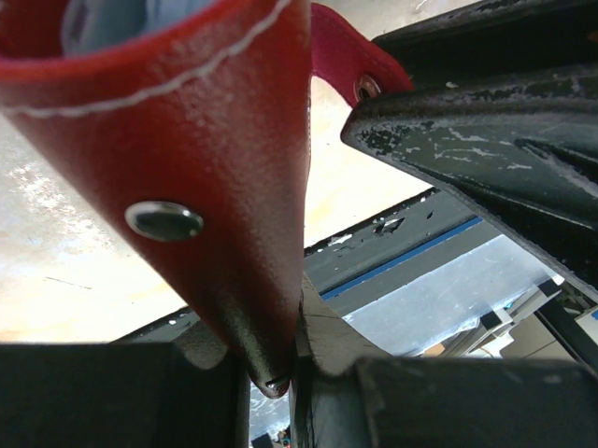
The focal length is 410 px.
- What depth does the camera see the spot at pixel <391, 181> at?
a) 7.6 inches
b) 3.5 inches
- a
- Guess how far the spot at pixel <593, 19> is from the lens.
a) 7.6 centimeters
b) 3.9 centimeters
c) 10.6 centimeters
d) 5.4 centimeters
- a
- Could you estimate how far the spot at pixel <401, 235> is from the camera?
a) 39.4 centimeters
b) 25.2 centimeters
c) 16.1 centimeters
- b
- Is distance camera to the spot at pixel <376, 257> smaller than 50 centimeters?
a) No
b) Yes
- b
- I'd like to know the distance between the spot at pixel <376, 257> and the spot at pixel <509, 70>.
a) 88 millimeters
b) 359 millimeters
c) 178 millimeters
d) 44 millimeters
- c
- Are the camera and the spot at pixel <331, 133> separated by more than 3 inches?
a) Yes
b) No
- a
